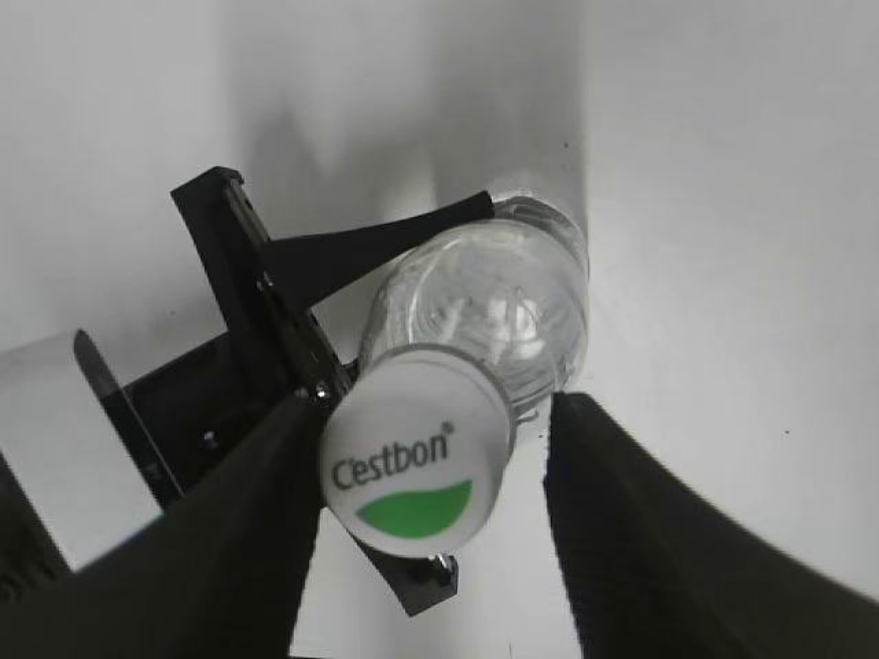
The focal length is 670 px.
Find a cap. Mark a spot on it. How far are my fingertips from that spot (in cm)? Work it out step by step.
Where the fingertips would meet: pixel (436, 445), depth ≈ 12.1 cm
Cap: pixel (414, 471), depth ≈ 11.7 cm
Forward = object depth - fingertip depth = 11.7 - 12.1 = -0.4 cm
Right of the fingertips ≈ -0.4 cm
Down from the fingertips ≈ 0.4 cm
Distance = √(forward² + right² + down²) = √((-0.4)² + (-0.4)² + 0.4²) = 0.7 cm
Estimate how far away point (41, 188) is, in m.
0.317
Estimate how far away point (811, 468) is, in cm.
27.6
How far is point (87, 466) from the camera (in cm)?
14.6
